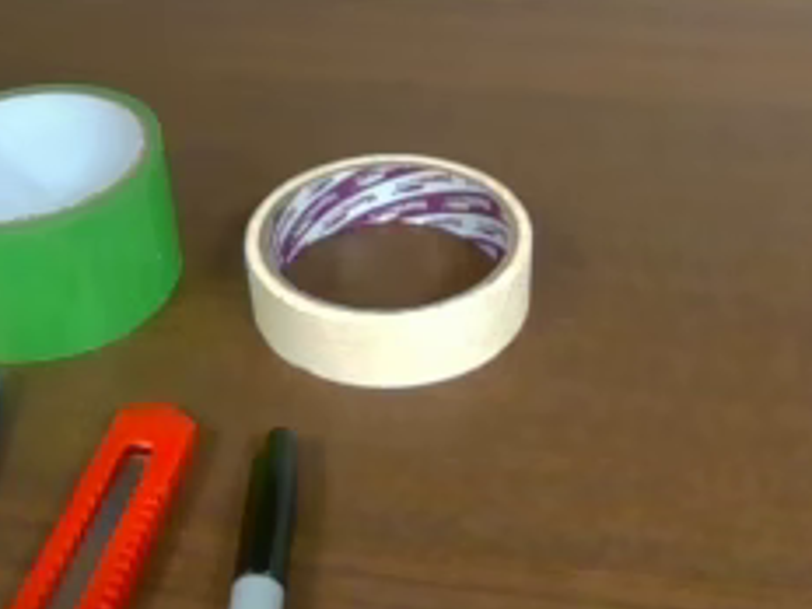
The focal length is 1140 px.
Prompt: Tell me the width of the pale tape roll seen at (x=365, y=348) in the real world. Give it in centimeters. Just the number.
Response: 8.4

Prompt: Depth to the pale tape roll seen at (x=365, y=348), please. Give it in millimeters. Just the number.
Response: 329

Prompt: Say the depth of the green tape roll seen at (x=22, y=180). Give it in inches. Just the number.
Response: 15.5

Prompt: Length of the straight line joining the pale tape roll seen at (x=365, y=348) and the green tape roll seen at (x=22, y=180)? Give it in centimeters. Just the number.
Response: 14.3

